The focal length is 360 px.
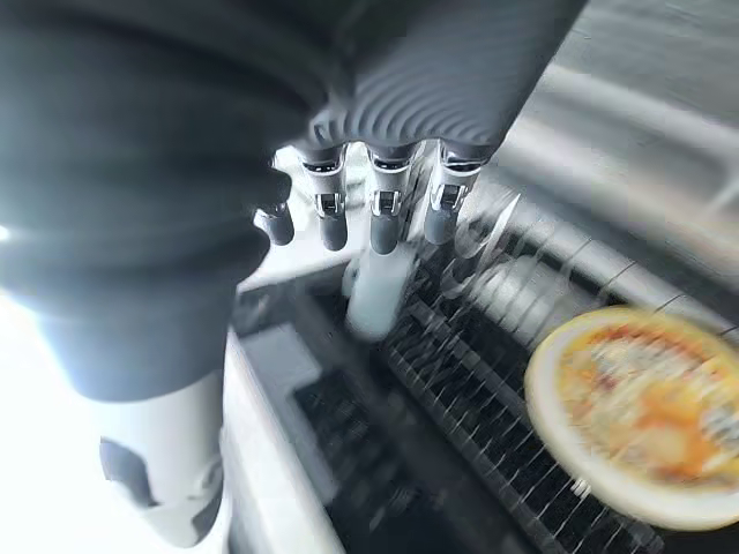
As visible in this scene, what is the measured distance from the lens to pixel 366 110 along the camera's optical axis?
0.237ft

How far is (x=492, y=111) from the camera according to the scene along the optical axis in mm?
76

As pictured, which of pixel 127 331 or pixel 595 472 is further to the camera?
pixel 595 472

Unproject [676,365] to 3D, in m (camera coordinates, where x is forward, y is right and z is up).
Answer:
(0.294, 0.263, -0.057)

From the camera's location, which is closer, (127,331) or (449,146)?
(127,331)

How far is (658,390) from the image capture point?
0.985 feet

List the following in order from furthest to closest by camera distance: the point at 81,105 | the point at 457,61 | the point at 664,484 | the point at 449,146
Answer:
the point at 664,484 → the point at 449,146 → the point at 457,61 → the point at 81,105

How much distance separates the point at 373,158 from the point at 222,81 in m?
0.084

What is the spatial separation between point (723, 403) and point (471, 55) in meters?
0.363

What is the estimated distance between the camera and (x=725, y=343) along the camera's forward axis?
28.4 cm

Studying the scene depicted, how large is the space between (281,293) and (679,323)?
375 mm

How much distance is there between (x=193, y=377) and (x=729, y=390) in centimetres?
38.3

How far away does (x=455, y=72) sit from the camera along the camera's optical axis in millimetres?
66

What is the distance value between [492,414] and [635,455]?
132mm

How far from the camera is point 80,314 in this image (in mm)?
51

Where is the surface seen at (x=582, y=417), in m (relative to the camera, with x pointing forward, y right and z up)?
(0.318, 0.201, -0.106)

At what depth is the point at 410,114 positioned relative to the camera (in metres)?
0.075

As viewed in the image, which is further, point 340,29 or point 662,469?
point 662,469

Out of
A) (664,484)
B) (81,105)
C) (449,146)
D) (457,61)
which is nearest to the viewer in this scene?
(81,105)

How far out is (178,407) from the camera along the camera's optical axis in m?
0.066

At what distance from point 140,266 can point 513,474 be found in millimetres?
388

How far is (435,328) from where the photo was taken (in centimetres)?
50.5

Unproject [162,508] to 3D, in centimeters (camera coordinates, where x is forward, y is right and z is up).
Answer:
(7.5, -3.9, -4.4)
